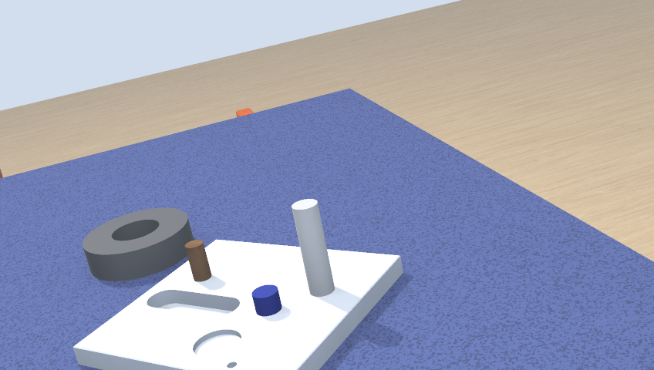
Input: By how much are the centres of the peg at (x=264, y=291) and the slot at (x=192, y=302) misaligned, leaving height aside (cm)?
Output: 4.9
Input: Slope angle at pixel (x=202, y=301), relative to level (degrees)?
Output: 90
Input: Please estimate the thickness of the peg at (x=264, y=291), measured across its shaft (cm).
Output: 1.4
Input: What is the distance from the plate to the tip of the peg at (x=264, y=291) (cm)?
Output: 1.1
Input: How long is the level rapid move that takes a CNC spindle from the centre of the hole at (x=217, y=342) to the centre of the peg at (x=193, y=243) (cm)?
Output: 7.8
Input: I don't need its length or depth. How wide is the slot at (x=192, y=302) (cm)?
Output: 1.9
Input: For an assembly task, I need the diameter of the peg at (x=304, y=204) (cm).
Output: 1.3
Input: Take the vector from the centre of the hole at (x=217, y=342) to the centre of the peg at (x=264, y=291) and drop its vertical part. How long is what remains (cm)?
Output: 3.5
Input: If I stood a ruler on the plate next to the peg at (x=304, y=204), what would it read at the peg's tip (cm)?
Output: 5.0
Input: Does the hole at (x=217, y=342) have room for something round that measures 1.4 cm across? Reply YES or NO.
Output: YES
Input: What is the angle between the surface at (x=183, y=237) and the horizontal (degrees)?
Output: 90
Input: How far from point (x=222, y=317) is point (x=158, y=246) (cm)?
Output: 10.7
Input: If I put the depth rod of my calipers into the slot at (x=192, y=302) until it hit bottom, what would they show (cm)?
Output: 0.9
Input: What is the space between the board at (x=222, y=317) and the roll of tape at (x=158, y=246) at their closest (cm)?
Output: 2.3
